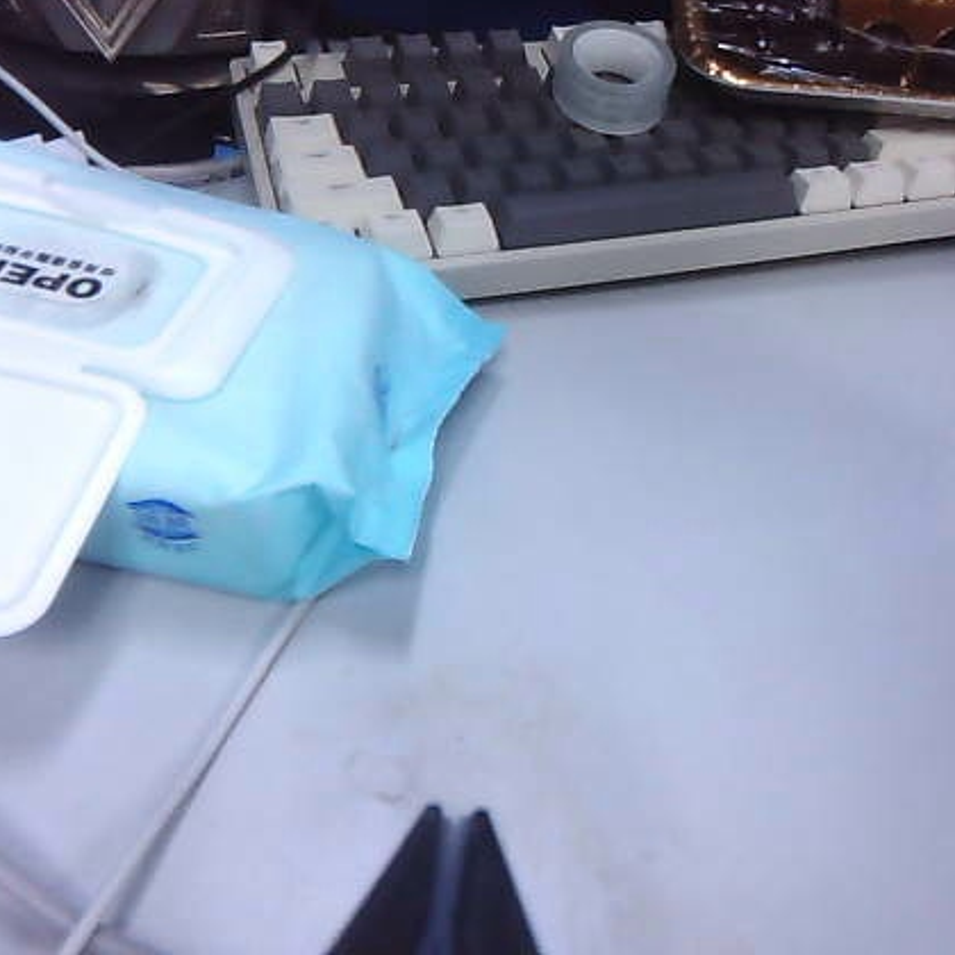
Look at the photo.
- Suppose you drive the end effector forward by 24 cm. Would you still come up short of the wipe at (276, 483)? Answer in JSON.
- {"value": false}
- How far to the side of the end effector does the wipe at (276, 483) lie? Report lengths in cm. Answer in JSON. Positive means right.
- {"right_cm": -5.6}
